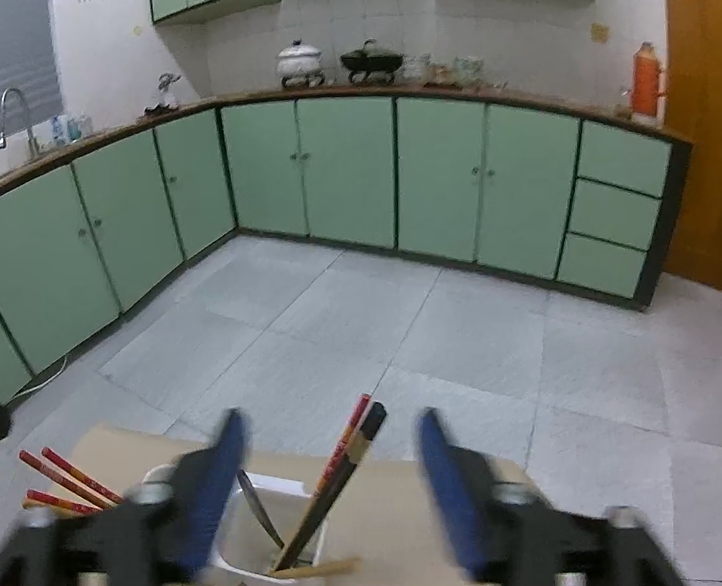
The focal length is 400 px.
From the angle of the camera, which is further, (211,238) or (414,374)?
(211,238)

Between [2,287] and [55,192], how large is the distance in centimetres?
39.6

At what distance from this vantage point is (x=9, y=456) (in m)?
0.874

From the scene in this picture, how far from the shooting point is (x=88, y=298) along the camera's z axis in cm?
132.8

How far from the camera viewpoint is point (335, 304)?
1.590 meters

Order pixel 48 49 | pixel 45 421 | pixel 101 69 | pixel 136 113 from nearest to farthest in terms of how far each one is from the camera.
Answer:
pixel 45 421 → pixel 48 49 → pixel 101 69 → pixel 136 113

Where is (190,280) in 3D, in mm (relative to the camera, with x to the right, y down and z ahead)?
(-814, -68, 1800)

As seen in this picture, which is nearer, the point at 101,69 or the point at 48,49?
the point at 48,49

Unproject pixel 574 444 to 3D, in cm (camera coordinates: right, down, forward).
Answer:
(61.9, 41.8, 96.5)

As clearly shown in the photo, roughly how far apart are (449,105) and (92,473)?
61.24 inches

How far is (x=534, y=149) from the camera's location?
53.22 inches

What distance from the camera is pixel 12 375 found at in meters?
1.045

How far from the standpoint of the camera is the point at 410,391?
46.67 inches

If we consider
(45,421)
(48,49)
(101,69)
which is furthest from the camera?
(101,69)

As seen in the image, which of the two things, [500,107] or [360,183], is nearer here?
[500,107]

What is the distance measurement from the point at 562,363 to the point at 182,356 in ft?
4.451

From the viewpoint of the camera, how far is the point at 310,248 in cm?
201.1

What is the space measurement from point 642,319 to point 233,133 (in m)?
2.132

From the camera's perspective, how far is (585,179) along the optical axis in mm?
1317

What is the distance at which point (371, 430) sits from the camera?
0.227 meters

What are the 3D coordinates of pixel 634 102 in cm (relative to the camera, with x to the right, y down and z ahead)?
(112.1, -79.1, 120.4)

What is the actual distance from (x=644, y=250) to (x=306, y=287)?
4.761 ft

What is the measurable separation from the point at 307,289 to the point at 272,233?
585 millimetres
